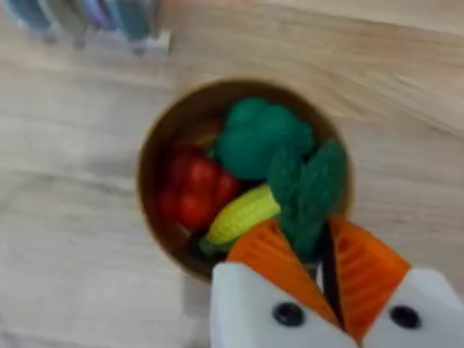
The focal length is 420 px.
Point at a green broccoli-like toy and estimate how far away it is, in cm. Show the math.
Pixel: (263, 128)
Edge pixels: (246, 179), (283, 106)
Span in the image = sqrt((283 - 246)**2 + (179 - 106)**2) = 82 px
Actual span ~ 5.0 cm
Distance from the camera = focal length * actual span / span in the image = 420 * 5.0 / 82 = 25.6 cm
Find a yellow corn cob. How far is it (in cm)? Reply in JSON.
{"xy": [253, 208], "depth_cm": 27.8}
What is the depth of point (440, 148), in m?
0.37
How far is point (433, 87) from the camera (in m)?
0.37
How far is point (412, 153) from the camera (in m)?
0.37
